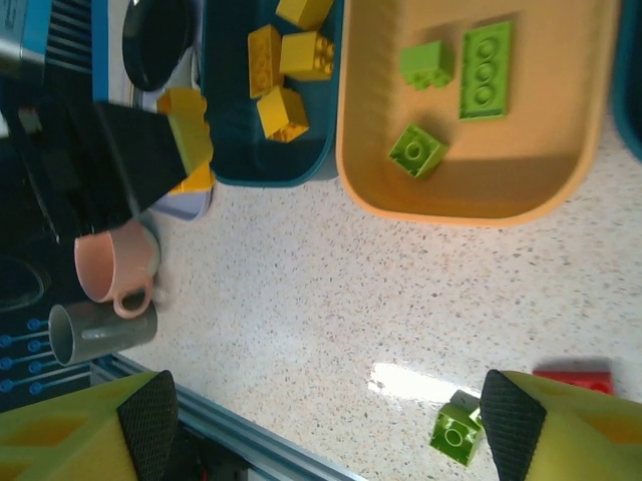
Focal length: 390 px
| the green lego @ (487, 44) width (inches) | 1.2 |
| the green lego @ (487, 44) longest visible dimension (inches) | 2.5 |
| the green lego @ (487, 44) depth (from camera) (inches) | 10.9 |
